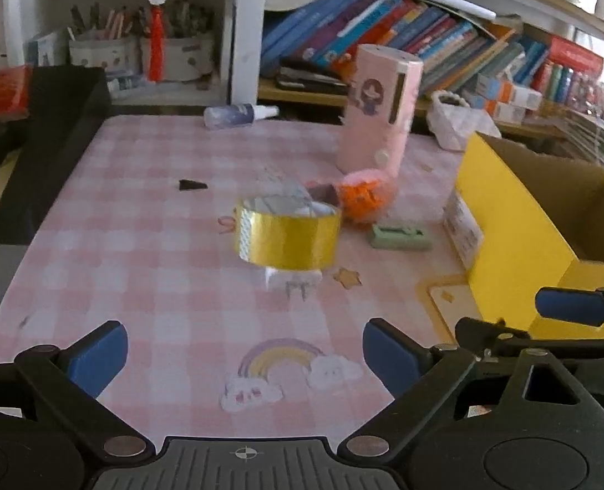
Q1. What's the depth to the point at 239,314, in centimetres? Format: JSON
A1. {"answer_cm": 31.9}

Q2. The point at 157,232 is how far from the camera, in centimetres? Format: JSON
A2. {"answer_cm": 38.2}

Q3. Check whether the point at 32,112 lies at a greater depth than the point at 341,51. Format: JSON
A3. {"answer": false}

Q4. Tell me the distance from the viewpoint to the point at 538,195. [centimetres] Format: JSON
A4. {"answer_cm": 45.3}

